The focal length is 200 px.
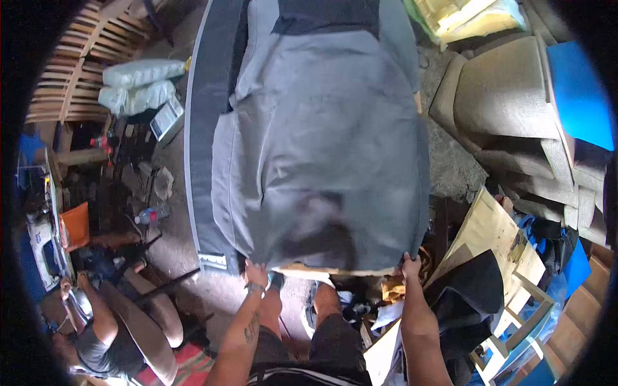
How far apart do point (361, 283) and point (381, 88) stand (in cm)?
94.8

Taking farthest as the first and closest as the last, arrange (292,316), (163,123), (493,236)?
(292,316) → (163,123) → (493,236)

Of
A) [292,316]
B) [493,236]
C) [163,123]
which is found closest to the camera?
[493,236]

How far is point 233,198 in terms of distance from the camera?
0.531 meters

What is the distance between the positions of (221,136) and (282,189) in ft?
0.803

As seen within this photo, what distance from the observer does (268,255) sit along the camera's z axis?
640mm

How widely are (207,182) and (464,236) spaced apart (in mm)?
760

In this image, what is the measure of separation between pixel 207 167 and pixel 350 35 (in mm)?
619

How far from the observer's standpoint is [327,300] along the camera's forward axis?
2.188 feet

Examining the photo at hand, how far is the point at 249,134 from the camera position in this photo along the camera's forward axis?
0.558 m

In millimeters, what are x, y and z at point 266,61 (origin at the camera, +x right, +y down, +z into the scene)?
(-161, -445, 501)

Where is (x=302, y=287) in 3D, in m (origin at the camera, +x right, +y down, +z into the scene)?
(-0.087, 0.495, 1.052)

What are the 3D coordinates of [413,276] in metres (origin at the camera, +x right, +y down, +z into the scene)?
(0.280, 0.221, 0.493)

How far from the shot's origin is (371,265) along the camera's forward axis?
635 millimetres

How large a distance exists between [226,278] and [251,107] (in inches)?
37.80

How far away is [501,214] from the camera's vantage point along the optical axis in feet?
1.351

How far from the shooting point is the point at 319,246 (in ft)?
2.061

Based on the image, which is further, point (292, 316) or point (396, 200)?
point (292, 316)

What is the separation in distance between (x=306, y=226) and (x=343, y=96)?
1.363 ft

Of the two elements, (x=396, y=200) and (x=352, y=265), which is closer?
(x=396, y=200)

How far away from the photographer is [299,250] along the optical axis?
63.5cm

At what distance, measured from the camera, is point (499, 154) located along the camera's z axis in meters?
0.682

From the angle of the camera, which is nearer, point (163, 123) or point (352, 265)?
point (352, 265)
